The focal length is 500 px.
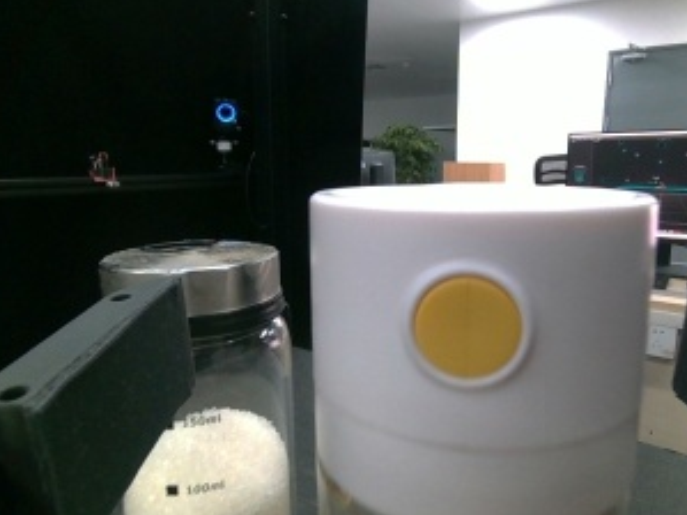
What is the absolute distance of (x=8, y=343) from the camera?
3.903 feet

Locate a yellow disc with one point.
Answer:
(469, 329)

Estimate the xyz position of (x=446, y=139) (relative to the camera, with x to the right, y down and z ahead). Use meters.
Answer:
(0.974, -1.106, 4.613)

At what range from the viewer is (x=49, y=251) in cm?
122.3

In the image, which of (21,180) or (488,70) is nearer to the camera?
(21,180)

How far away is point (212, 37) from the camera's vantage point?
1.484m

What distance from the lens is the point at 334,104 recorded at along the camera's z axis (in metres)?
1.532

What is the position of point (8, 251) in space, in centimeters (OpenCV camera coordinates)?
(-73.4, -1.2, 115.9)

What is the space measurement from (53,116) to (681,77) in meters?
3.311

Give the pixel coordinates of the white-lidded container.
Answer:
[476, 366]

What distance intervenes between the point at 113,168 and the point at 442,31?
3735mm

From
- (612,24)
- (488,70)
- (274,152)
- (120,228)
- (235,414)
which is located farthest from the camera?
(488,70)

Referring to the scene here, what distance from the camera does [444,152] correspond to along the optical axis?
15.433ft

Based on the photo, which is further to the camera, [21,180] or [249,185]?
[249,185]

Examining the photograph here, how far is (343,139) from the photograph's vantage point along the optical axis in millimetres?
1543

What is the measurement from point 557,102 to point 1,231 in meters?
3.547

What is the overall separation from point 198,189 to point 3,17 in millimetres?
576

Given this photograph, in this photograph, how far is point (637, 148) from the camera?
5.014 feet

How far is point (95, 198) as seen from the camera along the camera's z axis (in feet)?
4.212

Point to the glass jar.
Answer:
(207,447)
